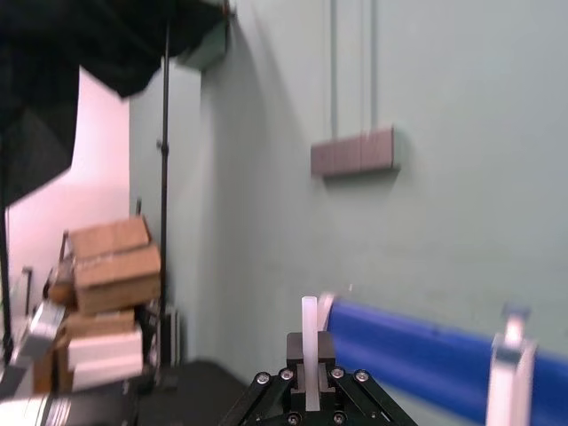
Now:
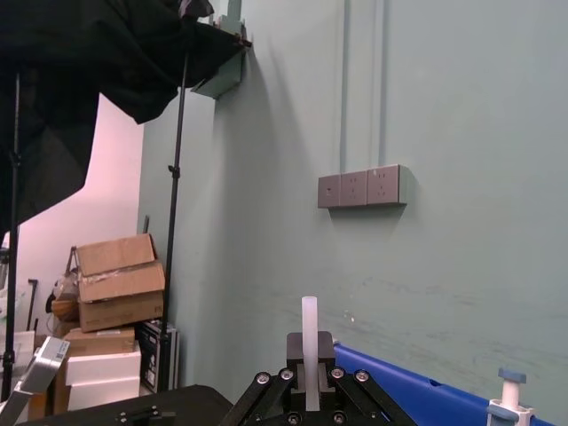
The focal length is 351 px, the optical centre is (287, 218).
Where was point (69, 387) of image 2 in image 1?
[73, 370]
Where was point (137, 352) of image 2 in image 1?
[137, 333]
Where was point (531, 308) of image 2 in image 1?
[527, 262]
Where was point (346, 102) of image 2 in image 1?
[336, 66]
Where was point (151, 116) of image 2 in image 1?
[135, 89]
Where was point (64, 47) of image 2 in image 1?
[36, 18]
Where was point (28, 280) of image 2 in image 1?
[23, 270]
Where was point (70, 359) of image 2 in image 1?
[71, 343]
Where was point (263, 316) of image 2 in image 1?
[261, 289]
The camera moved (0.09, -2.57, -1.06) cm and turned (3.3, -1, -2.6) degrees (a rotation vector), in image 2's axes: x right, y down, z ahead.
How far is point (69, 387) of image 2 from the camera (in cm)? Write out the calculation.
In image 1: (73, 370)
Lens distortion: small
Corrected for the turn = (73, 370) rotated by (-3.3, 1, 2.6) degrees = (69, 383)
Shift in y = 383 − 387 = -4 px, too small to triangulate
Depth by eye ≈ 153.1 cm
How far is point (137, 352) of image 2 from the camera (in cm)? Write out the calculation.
In image 1: (137, 333)
Lens distortion: small
Corrected for the turn = (137, 333) rotated by (-3.3, 1, 2.6) degrees = (136, 348)
Shift in y = 348 − 352 = -4 px, too small to triangulate
Depth by eye ≈ 168.2 cm
